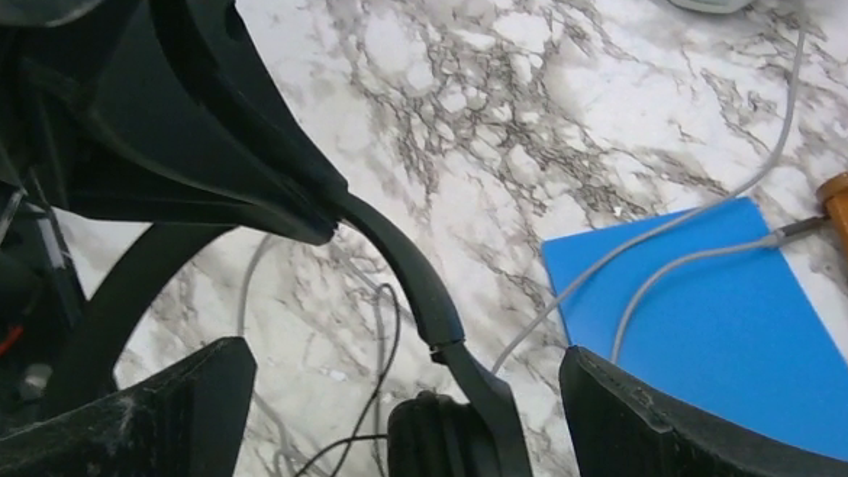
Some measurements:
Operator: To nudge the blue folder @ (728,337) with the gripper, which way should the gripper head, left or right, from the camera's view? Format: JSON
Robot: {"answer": "right"}
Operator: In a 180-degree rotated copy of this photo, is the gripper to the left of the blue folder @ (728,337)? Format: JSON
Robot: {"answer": "no"}
